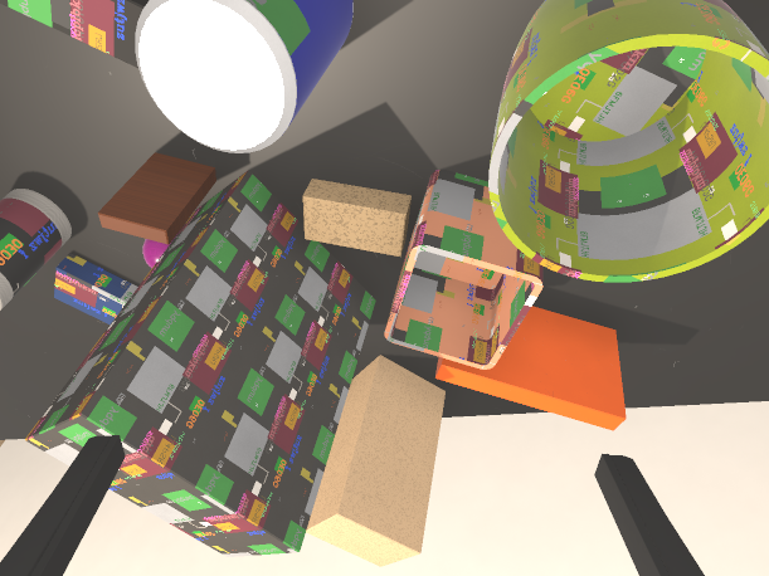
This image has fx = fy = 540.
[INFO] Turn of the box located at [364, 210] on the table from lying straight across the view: 4°
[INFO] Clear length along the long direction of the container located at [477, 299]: 0.084m
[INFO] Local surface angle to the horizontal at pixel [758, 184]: 90°
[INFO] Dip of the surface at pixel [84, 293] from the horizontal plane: 0°
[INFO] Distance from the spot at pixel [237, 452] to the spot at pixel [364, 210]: 0.177m
